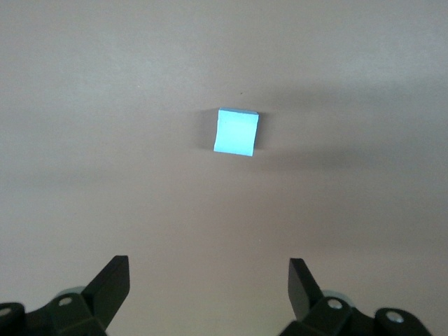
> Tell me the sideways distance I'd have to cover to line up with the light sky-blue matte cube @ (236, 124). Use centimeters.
2.5 cm right.
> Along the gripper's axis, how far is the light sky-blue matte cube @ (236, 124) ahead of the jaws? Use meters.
Roughly 0.241 m.
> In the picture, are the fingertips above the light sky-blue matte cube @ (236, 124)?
No.
